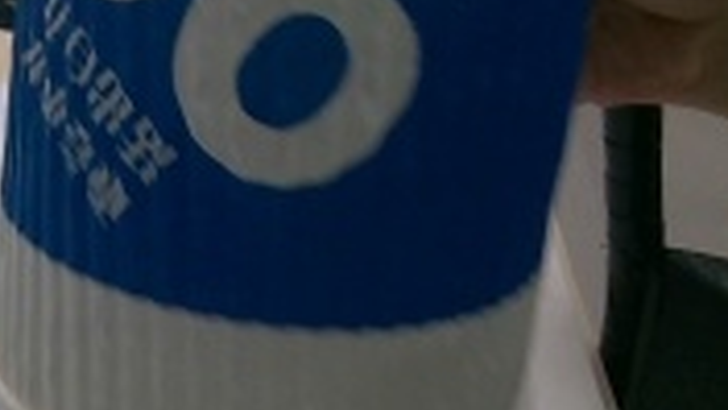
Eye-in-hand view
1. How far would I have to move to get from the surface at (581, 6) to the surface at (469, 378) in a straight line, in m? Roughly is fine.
0.03 meters
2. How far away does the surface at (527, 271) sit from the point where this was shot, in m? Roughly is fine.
0.08 meters
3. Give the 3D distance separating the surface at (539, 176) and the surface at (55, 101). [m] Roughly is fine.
0.04 meters
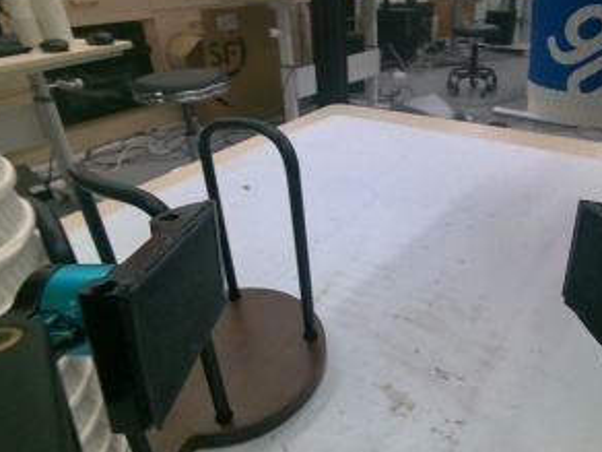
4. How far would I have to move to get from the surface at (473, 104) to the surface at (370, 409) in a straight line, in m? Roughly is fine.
3.02 meters
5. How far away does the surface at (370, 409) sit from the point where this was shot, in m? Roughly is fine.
0.23 meters
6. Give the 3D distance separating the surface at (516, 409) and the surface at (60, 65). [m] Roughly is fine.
1.54 meters
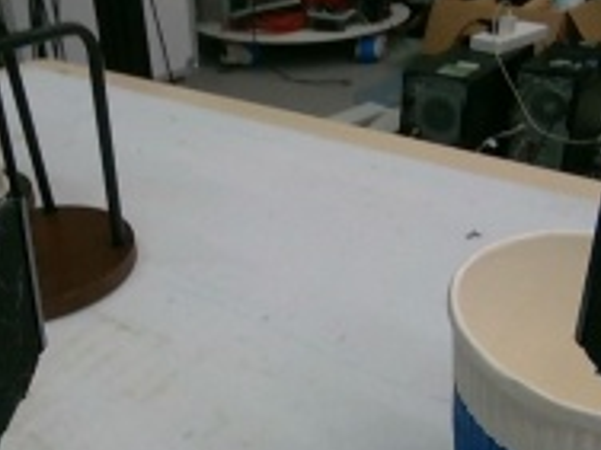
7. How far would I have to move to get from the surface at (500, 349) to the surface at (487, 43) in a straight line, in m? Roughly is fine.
1.68 meters
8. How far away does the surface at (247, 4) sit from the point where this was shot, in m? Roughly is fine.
3.18 meters
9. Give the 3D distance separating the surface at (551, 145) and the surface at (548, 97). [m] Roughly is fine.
0.11 meters
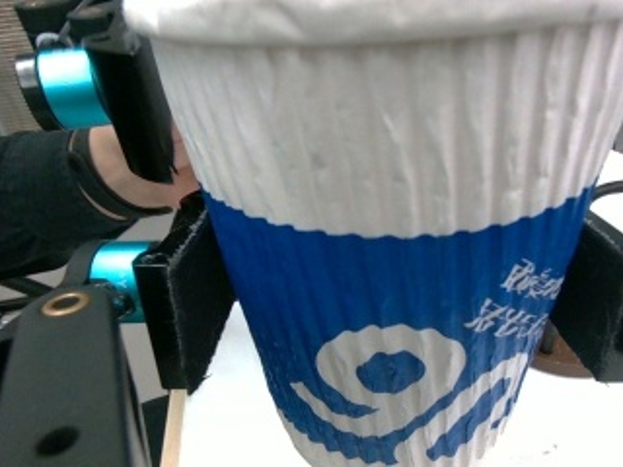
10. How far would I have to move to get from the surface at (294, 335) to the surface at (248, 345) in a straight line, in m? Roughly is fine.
0.27 meters
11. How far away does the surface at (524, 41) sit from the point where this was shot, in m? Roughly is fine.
0.04 meters
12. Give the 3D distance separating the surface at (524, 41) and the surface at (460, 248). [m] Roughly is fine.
0.03 meters
